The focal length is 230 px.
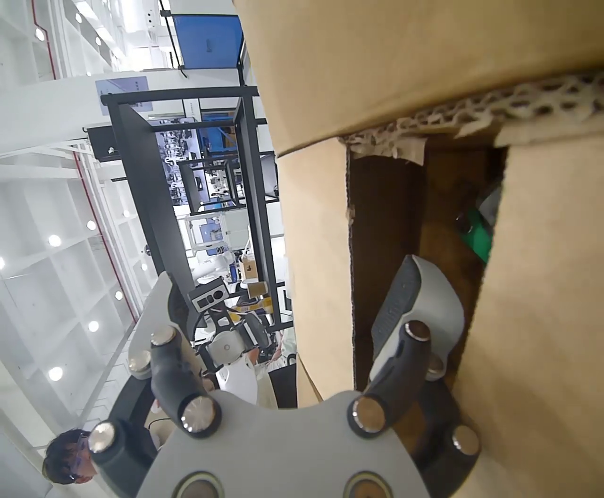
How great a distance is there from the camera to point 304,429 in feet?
0.187

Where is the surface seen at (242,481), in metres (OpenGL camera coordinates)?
(-0.012, -0.055, -0.051)

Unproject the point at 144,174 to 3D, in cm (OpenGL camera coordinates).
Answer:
(-43.5, 21.1, -64.8)

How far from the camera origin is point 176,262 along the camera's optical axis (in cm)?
82.2

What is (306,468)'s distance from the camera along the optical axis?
0.172 ft

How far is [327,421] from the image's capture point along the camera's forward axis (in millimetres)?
58

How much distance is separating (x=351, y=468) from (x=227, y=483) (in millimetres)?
30

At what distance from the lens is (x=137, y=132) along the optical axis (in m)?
0.643

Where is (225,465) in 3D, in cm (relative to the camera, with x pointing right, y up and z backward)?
(-1.6, -5.2, -5.3)

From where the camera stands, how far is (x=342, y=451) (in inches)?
2.16

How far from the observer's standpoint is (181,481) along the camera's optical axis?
5.1 cm

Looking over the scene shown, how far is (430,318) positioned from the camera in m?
0.075

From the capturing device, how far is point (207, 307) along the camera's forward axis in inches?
15.43
